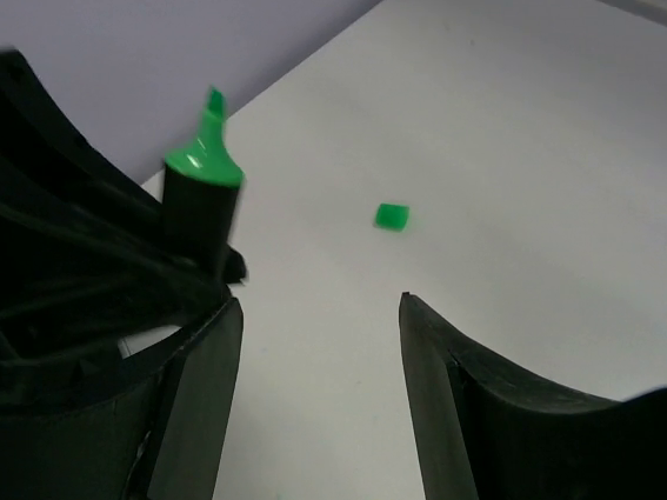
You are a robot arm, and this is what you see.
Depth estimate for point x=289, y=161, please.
Roughly 58.9 centimeters.
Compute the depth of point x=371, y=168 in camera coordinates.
Roughly 54.0 centimeters.
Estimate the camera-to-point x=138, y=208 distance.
Roughly 17.2 centimeters.
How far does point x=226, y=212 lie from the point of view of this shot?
Roughly 16.4 centimeters.
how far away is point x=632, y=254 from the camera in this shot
Roughly 39.7 centimeters.
